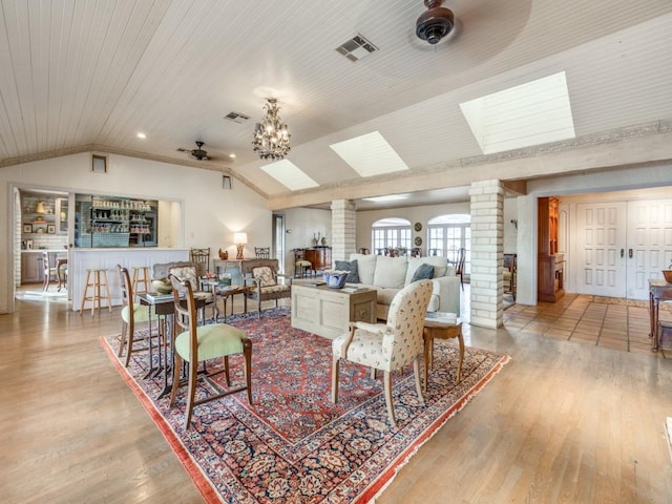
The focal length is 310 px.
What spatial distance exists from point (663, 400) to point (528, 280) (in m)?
4.09

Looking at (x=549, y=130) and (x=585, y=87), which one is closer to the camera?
(x=585, y=87)

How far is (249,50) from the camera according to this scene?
10.1 feet

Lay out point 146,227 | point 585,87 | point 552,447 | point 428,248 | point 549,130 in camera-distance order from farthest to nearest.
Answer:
point 428,248 > point 146,227 > point 549,130 > point 585,87 > point 552,447

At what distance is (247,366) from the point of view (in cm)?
244

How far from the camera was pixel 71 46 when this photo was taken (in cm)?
264

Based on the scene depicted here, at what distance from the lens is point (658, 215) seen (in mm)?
6469

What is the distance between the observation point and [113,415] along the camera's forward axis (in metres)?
2.35

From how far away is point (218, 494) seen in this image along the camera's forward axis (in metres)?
1.60

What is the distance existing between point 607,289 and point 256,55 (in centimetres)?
858

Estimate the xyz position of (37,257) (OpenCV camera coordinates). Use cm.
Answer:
(-885, 17, 918)

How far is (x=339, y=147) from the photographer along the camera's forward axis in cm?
597

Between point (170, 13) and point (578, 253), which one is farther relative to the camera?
point (578, 253)

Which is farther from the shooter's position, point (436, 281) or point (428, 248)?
point (428, 248)

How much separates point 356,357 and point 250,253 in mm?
6932

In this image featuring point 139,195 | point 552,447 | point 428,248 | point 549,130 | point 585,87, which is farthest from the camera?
point 428,248

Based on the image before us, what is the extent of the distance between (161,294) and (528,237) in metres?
6.67

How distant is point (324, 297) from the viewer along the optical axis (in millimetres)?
4125

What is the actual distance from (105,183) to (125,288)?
14.5 feet

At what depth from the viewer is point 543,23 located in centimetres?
269

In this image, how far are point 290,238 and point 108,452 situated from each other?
9614 millimetres

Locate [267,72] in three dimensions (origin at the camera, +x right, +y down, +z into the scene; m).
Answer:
(-0.78, -2.03, 3.51)

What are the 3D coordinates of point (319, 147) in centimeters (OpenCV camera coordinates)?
(-32, -205, 609)
